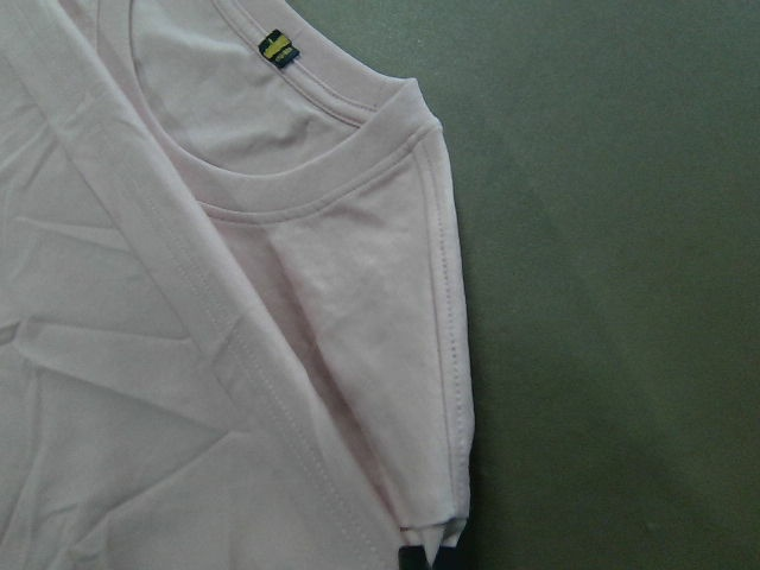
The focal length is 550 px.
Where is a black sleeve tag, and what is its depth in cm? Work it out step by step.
Position in the image: (276, 48)
Endpoints: (268, 60), (289, 39)
Span in the image = sqrt((289 - 268)^2 + (60 - 39)^2) = 30 px
Real span ≈ 1.3 cm
Distance from the camera = focal length * real span / span in the image = 550 * 1.3 / 30 = 23.8 cm
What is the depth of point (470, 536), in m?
0.191
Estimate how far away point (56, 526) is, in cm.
21.4
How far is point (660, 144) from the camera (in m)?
0.205
